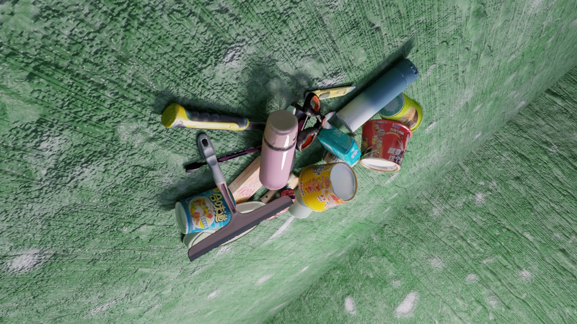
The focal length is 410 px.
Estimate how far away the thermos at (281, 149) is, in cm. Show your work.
Opposite edges: (283, 110), (273, 189)
Real size across the view ≈ 16.2 cm
Size in the image = √((283 - 273)² + (189 - 110)²) = 80 px
Distance from the camera = focal length · real size / size in the image = 410 · 16.2 / 80 = 83.0 cm
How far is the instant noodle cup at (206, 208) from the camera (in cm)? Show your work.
Opposite edges: (177, 222), (226, 204)
Real size across the view ≈ 11.4 cm
Size in the image = √((226 - 177)² + (222 - 204)²) = 52 px
Distance from the camera = focal length · real size / size in the image = 410 · 11.4 / 52 = 89.9 cm
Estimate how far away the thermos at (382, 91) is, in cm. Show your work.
Opposite edges: (343, 124), (413, 64)
Real size across the view ≈ 22.6 cm
Size in the image = √((413 - 343)² + (124 - 64)²) = 92 px
Distance from the camera = focal length · real size / size in the image = 410 · 22.6 / 92 = 100.7 cm
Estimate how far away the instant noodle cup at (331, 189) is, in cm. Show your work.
Opposite edges: (298, 186), (357, 186)
Real size across the view ≈ 16.2 cm
Size in the image = 357 - 298 = 59 px
Distance from the camera = focal length · real size / size in the image = 410 · 16.2 / 59 = 112.6 cm
